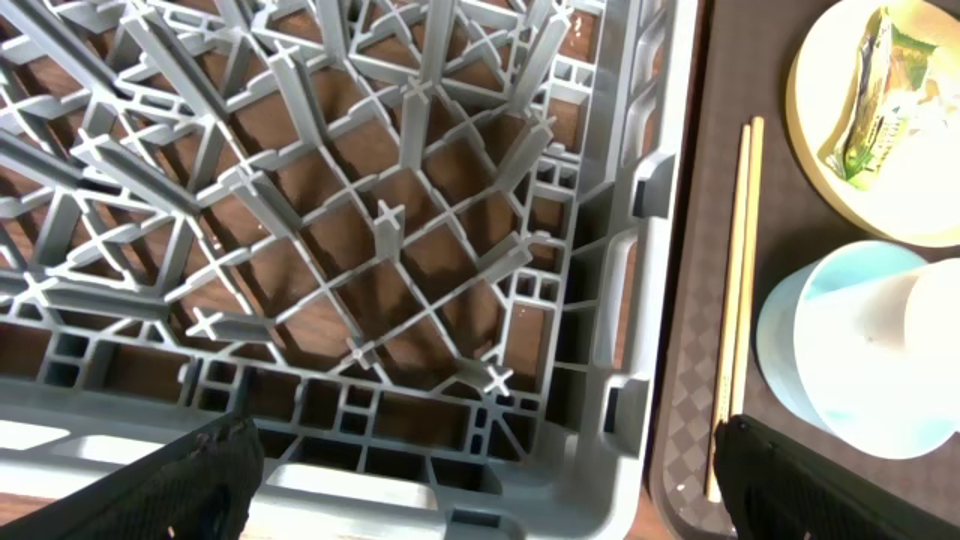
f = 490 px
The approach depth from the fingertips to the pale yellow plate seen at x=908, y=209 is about 25 cm.
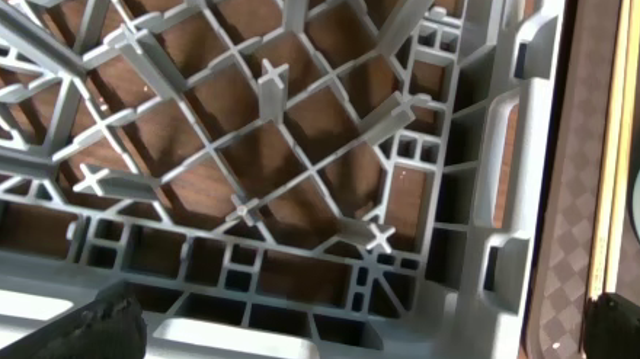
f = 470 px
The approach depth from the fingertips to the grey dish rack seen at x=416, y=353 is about 7 cm.
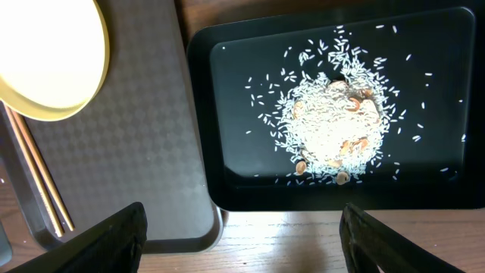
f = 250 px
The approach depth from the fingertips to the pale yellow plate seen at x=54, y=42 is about 23 cm.
